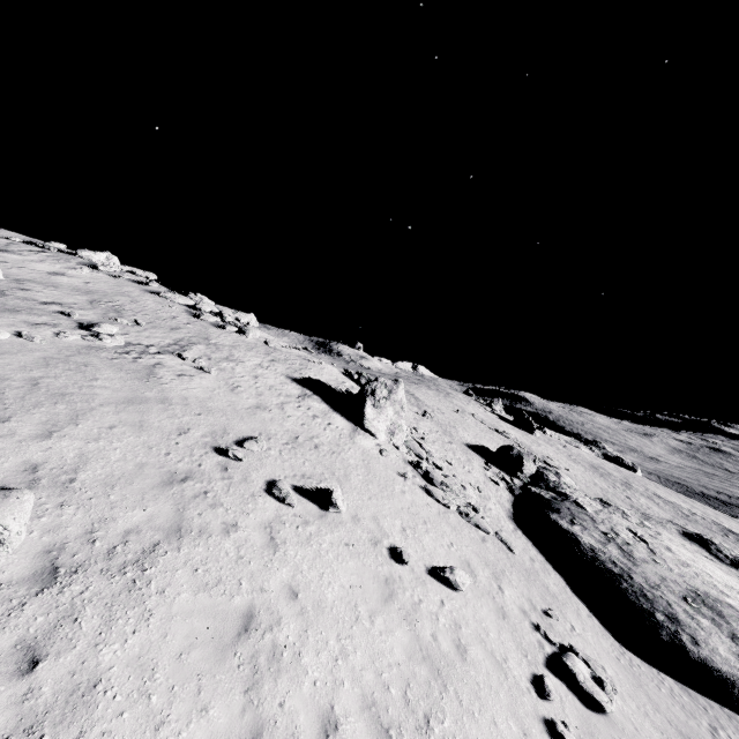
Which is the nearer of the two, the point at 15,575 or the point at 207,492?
the point at 15,575

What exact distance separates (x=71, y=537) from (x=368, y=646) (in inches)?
233

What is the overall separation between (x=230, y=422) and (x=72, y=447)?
5.02 m

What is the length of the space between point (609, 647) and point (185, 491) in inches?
563

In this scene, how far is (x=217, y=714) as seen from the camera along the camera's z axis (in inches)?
201

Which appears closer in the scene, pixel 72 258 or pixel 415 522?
pixel 415 522

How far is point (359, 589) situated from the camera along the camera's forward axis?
343 inches

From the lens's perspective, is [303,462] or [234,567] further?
[303,462]

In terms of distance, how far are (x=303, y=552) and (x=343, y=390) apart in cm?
1432

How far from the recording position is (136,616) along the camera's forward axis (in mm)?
5844

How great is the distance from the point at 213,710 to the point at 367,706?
258 cm

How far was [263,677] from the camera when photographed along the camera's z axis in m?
5.85

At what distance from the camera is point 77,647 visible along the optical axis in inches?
202

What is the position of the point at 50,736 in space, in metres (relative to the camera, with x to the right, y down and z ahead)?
(-3.65, 4.19, 4.22)

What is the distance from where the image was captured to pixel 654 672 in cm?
1211

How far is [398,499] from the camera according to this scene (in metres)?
14.2

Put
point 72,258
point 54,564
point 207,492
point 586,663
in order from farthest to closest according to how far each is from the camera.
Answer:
point 72,258 > point 586,663 > point 207,492 > point 54,564

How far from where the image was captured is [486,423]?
46812mm

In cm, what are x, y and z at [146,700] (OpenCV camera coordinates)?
(-297, 440, 491)

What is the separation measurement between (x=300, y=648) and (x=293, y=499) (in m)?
4.24

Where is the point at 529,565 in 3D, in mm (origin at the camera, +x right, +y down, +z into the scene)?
(6543, 8007, 15117)

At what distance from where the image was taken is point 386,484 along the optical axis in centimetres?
1484

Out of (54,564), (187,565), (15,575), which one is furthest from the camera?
(187,565)
